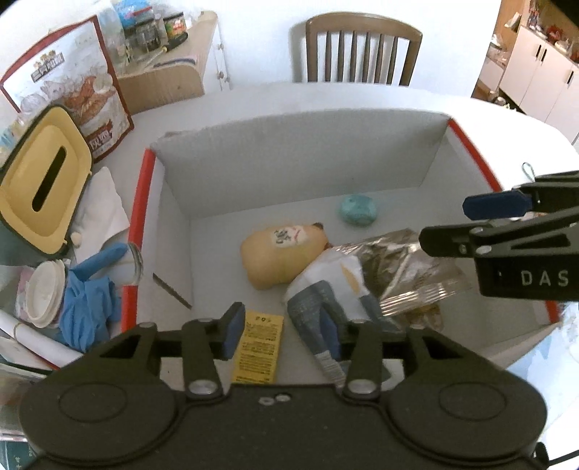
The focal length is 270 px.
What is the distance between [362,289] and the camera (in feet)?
0.569

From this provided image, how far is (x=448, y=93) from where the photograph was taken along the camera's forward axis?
3.491ft

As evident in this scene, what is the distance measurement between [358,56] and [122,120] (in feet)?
3.014

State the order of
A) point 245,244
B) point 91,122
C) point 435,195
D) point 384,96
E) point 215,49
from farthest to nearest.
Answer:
1. point 215,49
2. point 384,96
3. point 91,122
4. point 435,195
5. point 245,244

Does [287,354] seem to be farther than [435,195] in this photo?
No

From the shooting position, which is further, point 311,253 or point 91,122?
point 91,122

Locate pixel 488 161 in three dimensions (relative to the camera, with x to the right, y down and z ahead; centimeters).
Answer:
(33.0, -13.8, 32.8)

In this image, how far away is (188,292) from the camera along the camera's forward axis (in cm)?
23.4

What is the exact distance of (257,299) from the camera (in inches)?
9.49

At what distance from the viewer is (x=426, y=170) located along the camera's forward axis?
26.9 centimetres

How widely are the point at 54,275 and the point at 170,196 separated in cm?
17.4

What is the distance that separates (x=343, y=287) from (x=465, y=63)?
4.845ft

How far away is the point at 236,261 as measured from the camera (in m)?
0.259

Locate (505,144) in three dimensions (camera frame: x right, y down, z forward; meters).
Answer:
(0.417, -0.193, 0.352)

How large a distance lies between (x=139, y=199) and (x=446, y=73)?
4.820 feet

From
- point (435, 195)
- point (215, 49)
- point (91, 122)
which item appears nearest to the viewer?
point (435, 195)

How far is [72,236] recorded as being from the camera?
26.7 centimetres

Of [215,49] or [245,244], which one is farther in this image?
[215,49]

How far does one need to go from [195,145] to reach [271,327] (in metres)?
0.157

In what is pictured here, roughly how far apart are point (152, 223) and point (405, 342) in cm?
17.1

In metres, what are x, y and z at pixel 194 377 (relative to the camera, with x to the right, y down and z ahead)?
(-0.023, 0.034, 0.062)

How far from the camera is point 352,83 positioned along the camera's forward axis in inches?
16.45

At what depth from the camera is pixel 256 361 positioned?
0.184m
